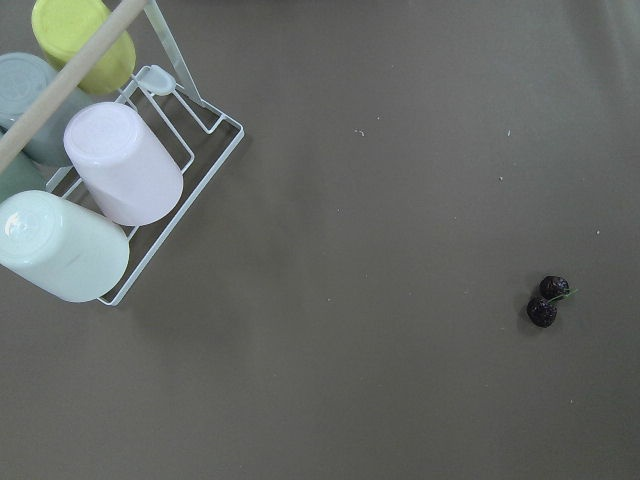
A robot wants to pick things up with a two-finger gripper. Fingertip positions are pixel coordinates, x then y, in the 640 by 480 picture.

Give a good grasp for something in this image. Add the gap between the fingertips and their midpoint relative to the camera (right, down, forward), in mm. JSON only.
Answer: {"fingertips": [[516, 326], [575, 276]], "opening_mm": 84, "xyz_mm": [232, 60, 478]}

